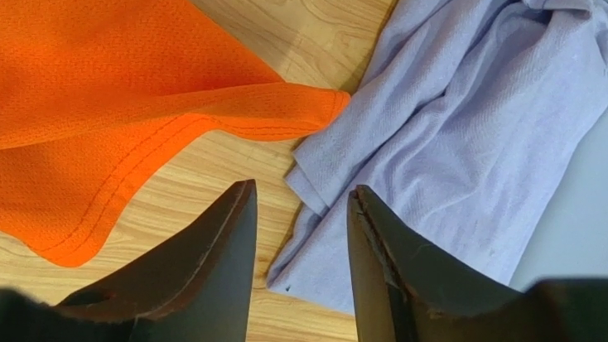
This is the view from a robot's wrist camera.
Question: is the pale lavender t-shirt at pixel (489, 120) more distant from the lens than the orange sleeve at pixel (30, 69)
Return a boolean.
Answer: True

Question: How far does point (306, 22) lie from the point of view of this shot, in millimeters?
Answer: Its depth is about 228 mm.

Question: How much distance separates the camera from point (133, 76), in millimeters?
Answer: I'd say 172 mm.

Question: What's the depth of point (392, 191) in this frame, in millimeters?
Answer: Maybe 272 mm.

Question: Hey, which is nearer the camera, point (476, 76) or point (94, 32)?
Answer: Point (94, 32) is nearer.

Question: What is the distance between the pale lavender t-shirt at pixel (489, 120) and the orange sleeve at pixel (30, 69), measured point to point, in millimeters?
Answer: It comes to 201 mm.

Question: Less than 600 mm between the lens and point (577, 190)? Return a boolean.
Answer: True

